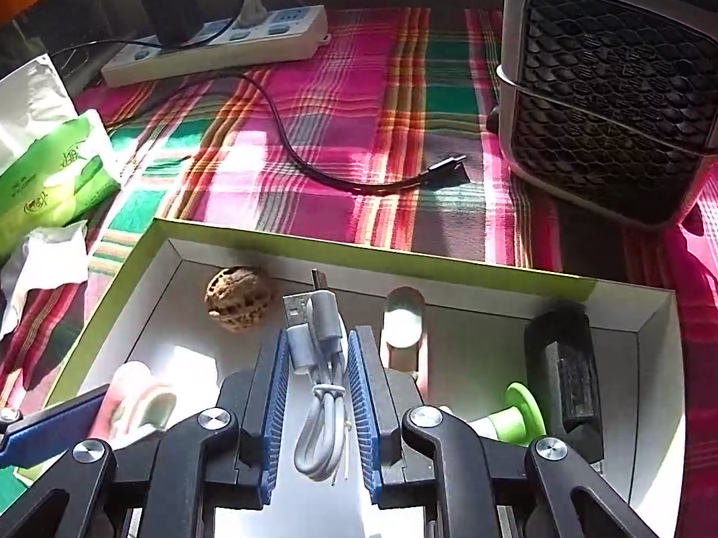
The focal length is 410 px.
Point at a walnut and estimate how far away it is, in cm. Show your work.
Location: (240, 299)
Opposite edges: (219, 324), (258, 268)
Size in the image = sqrt((258 - 219)^2 + (324 - 268)^2) = 68 px
Actual size: about 2.9 cm
Depth = focal length * actual size / size in the image = 410 * 2.9 / 68 = 17.5 cm
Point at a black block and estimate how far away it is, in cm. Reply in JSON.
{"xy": [565, 376], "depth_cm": 11.9}
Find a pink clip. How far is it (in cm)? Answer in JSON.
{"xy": [136, 402], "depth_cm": 12.7}
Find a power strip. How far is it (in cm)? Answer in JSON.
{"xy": [216, 47], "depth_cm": 35.1}
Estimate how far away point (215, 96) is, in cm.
33.1
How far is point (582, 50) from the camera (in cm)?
12.7
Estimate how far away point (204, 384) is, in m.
0.17
